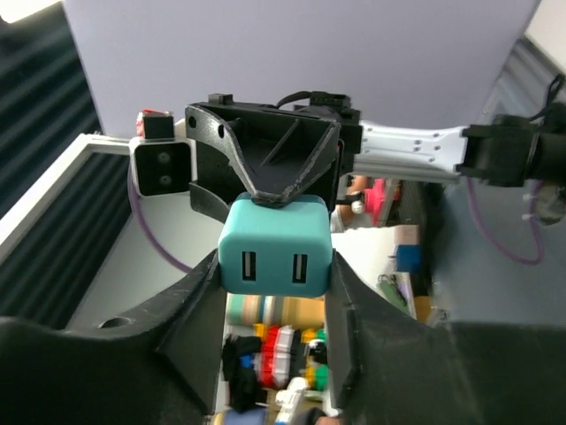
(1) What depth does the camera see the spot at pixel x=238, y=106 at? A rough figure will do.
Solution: 0.22m.
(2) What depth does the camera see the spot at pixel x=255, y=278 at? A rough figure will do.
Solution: 0.12m.
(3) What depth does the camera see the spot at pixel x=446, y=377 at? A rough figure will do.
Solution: 0.03m.
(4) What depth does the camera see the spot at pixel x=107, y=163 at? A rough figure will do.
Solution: 3.45m.
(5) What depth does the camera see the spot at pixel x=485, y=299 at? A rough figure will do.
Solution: 0.66m.
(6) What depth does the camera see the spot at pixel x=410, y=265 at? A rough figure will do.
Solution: 0.98m.
